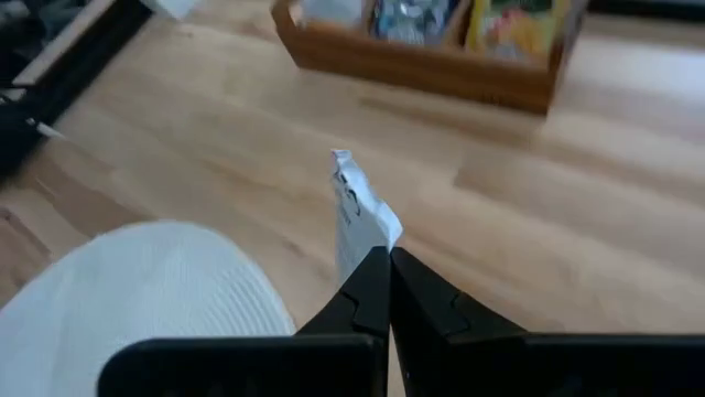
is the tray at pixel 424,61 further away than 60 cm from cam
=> no
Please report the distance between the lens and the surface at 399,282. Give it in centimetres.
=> ~8.4 cm
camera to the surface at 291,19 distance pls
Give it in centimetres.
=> ~32.3 cm
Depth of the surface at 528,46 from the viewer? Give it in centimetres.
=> ~25.4 cm
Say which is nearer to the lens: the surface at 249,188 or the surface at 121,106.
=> the surface at 249,188
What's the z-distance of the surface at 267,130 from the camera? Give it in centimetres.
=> ~34.3 cm
